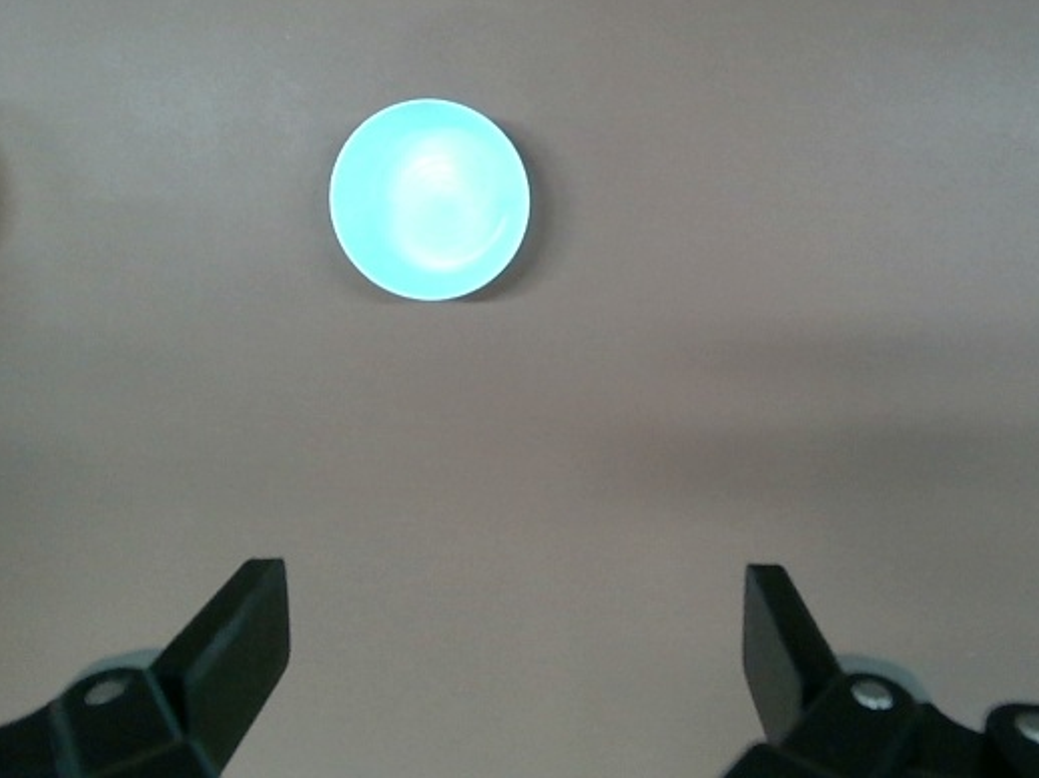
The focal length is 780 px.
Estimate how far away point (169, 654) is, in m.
0.116
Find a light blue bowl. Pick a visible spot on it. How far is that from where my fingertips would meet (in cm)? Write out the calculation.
Where the fingertips would meet: at (523, 582), depth ≈ 16.4 cm
Light blue bowl: at (430, 187), depth ≈ 50.0 cm
Forward = object depth - fingertip depth = 50.0 - 16.4 = 33.6 cm
Right of the fingertips ≈ -8.2 cm
Down from the fingertips ≈ -13.2 cm
Total distance = √(forward² + right² + down²) = √(33.6² + (-8.2)² + (-13.2)²) = 37.0 cm
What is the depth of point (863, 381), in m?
0.520
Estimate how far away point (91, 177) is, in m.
0.505
